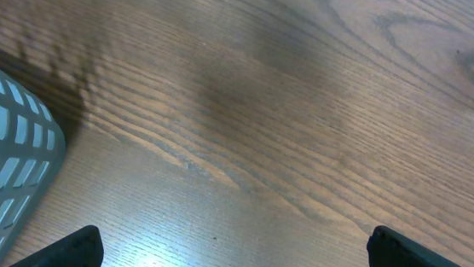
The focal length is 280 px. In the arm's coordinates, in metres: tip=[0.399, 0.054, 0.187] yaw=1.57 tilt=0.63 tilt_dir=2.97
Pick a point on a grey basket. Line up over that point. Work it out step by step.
Grey basket: at (12, 148)
Spot straight below the gripper: (208, 207)
Gap right in the image ≈ -0.137 m
Gap up in the image ≈ 0.044 m
Image right, in the arm's axes = (cos(yaw), sin(yaw)) = (cos(1.57), sin(1.57)) = (0.001, 1.000)
Image up, in the arm's axes = (-sin(yaw), cos(yaw)) = (-1.000, 0.001)
Move = gap right · image right + gap up · image up = -0.137 · (0.001, 1.000) + 0.044 · (-1.000, 0.001) = (-0.044, -0.137) m
Target = tip + move = (0.399, 0.054) + (-0.044, -0.137) = (0.355, -0.083) m
Distance to move = √((-0.044)² + (-0.137)²) = 0.144 m
Lined up to begin with (within 0.02 m)? 0.144 ≥ 0.02, so no
